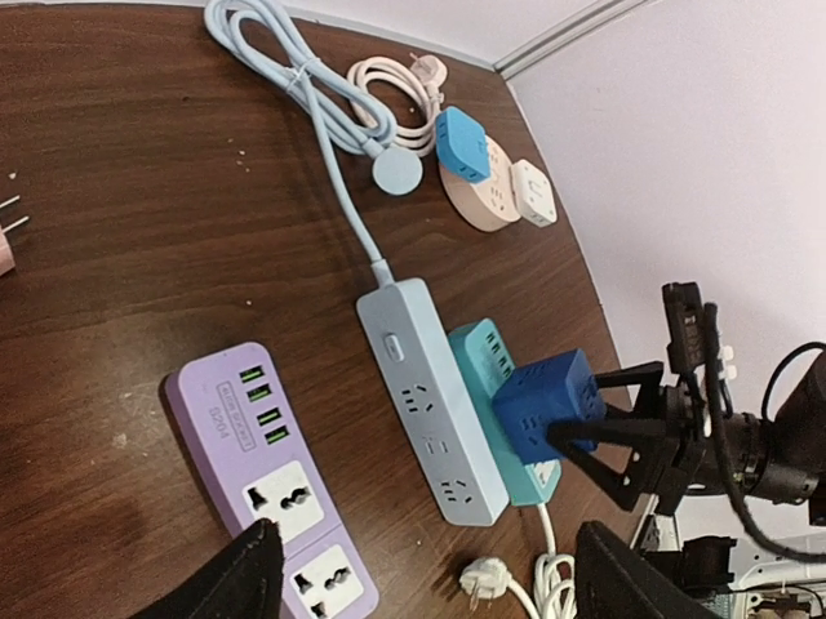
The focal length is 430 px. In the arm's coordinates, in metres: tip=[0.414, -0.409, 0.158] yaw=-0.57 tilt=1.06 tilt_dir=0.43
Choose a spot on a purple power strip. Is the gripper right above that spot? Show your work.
Purple power strip: at (227, 399)
Spot straight below the gripper: (245, 512)
Gap right in the image ≈ -0.015 m
Gap up in the image ≈ 0.051 m
Image right, in the arm's axes = (cos(yaw), sin(yaw)) = (cos(-0.57), sin(-0.57)) = (0.842, -0.540)
Image up, in the arm's axes = (-sin(yaw), cos(yaw)) = (0.540, 0.842)
Move = gap right * image right + gap up * image up = -0.015 * (0.842, -0.540) + 0.051 * (0.540, 0.842) = (0.015, 0.051) m
Goal = tip + move = (0.414, -0.409) + (0.015, 0.051) = (0.429, -0.358) m
Distance to move = sqrt(0.015^2 + 0.051^2) = 0.053 m
Lined up (within 0.02 m)? 0.053 >= 0.02, so no
